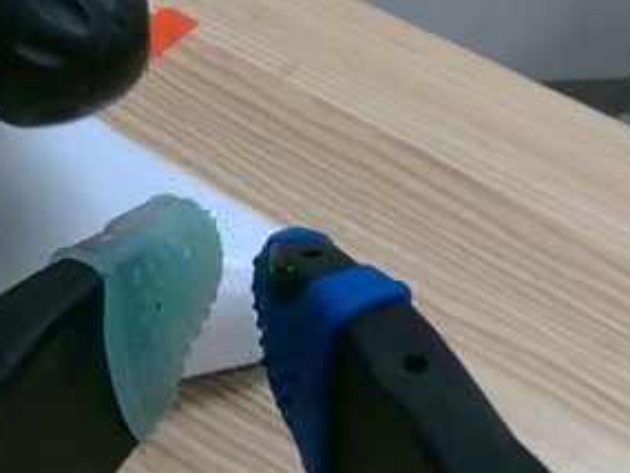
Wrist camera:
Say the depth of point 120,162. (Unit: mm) 256
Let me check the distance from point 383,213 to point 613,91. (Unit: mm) 1210
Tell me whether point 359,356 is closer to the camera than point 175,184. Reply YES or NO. YES
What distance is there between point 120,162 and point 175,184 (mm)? 17
